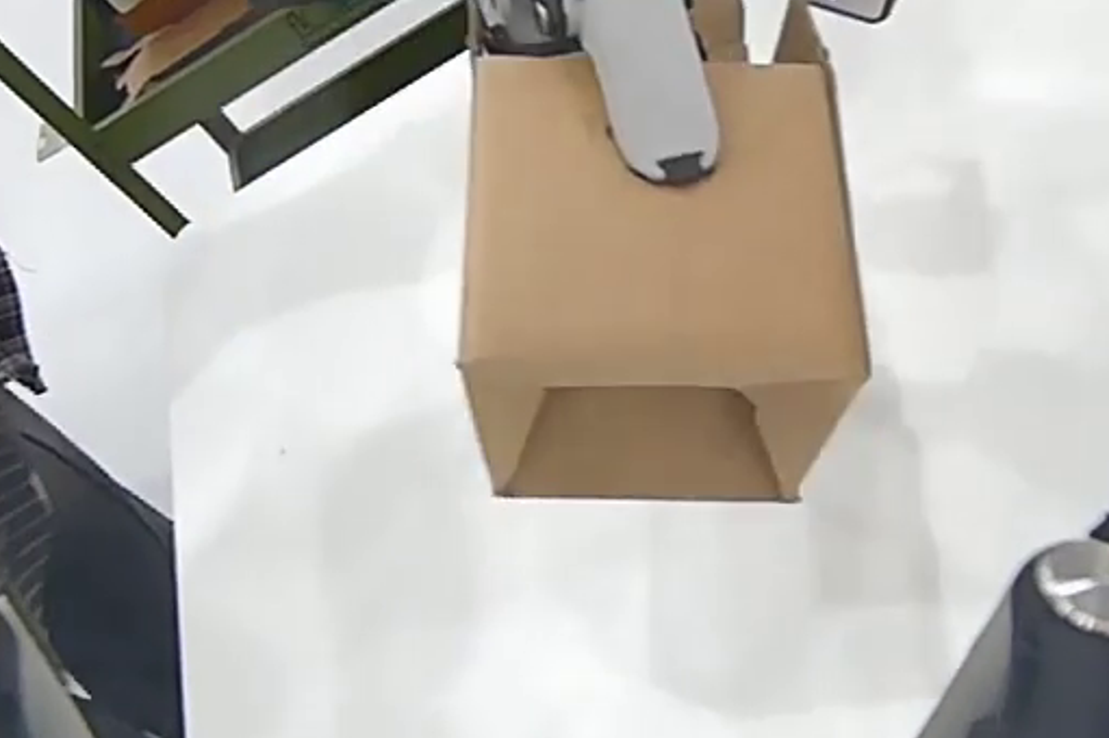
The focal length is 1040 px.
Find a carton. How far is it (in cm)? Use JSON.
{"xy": [647, 341], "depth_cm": 20.6}
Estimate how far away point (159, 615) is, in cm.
91.9
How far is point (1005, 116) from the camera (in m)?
0.43
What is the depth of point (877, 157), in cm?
44.7
